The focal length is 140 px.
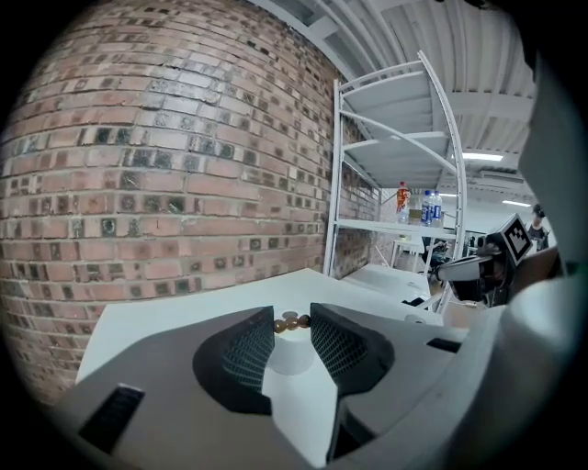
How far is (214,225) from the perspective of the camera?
0.390 meters

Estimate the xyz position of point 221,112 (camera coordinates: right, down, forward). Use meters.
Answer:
(-0.235, -0.396, 0.334)

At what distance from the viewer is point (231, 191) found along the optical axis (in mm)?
409

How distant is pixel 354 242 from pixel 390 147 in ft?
2.452

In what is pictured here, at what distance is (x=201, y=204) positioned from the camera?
1.166 feet

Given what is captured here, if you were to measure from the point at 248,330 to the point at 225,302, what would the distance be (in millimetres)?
369

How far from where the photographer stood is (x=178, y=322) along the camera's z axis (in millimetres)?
234

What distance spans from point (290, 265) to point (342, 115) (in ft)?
3.016

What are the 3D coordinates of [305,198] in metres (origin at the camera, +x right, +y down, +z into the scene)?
(0.053, -0.165, 0.641)

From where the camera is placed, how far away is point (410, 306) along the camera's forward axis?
1.193 feet

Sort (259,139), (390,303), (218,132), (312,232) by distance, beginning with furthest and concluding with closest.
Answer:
(312,232) > (259,139) > (390,303) > (218,132)

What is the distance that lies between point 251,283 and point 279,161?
49.0 cm

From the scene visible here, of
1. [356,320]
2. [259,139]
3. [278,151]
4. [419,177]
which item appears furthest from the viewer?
[419,177]

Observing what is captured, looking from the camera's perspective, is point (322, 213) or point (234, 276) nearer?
point (234, 276)

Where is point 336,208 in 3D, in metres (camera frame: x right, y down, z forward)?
(0.230, -0.135, 0.725)

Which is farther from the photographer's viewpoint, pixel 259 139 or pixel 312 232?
pixel 312 232

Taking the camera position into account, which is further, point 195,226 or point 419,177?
point 419,177

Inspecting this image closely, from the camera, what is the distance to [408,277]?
99.4 cm

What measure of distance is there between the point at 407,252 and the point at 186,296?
22.403 feet

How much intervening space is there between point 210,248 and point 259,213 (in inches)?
8.02

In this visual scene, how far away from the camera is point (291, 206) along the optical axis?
0.589 metres

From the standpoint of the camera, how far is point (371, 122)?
516 mm

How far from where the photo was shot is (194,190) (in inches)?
13.20
